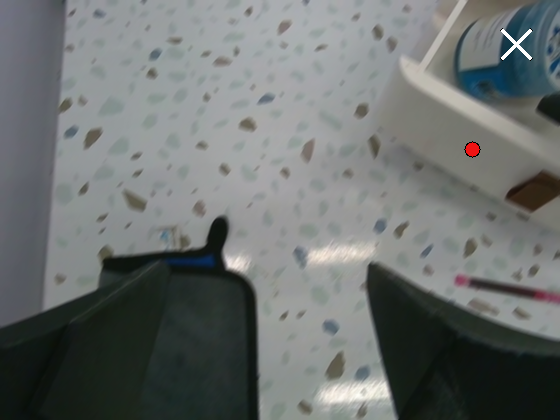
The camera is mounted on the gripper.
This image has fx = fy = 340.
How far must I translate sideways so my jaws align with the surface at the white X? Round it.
right by 17 cm
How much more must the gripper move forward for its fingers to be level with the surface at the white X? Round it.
17 cm
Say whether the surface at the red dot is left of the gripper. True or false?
false
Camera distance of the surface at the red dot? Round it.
25 cm
